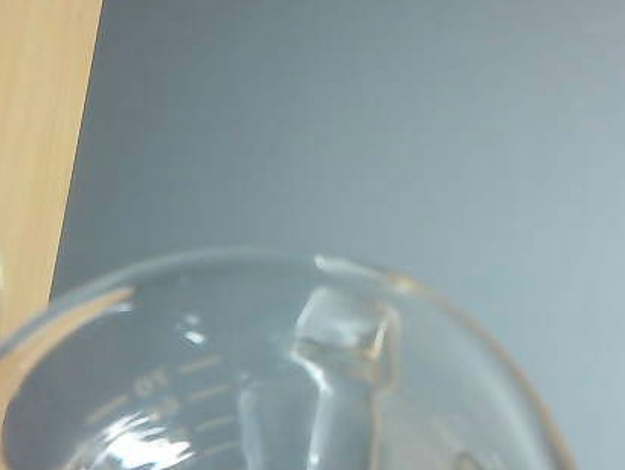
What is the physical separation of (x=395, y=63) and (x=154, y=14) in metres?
0.200

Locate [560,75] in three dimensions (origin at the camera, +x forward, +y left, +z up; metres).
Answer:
(0.590, -0.216, 0.139)

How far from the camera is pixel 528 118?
23.25 inches

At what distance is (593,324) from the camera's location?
595mm

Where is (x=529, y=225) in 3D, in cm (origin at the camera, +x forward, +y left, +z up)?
(59.1, -18.8, 0.8)

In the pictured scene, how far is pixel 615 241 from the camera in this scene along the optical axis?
592 mm

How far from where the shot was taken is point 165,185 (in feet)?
1.853

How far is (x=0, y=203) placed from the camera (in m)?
0.459

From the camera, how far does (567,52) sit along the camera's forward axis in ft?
1.931

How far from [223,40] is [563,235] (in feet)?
1.085

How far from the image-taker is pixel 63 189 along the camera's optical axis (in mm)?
534

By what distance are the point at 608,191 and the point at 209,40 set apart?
0.362 meters

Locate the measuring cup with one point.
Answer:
[310, 450]

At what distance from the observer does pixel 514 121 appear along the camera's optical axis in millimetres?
590

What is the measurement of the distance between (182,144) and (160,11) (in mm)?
107
